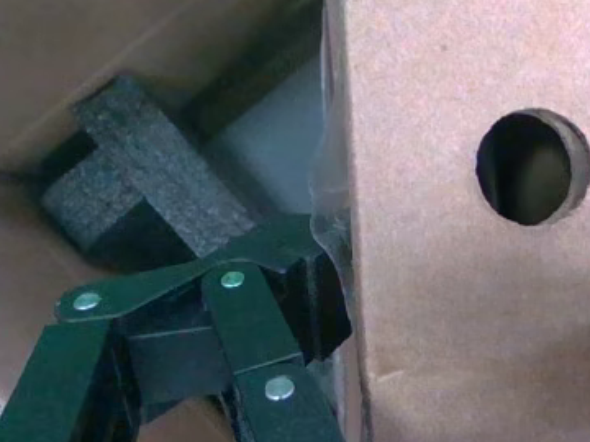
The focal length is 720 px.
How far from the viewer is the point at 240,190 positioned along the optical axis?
21.33 inches

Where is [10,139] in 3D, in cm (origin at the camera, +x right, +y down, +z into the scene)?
(-15.2, -4.6, 42.8)

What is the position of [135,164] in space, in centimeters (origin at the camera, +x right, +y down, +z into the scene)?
(-9.1, -3.4, 44.7)

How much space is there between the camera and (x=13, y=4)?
1.049ft

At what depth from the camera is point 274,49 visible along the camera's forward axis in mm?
537

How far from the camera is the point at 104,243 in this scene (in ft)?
1.526

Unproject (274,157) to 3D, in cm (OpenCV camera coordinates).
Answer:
(-1.3, -4.7, 54.2)

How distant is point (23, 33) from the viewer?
1.128 ft

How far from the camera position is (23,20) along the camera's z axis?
335 mm

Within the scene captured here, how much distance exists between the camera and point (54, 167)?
1.618ft

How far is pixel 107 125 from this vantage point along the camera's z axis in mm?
444

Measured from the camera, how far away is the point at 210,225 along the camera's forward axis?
450 millimetres
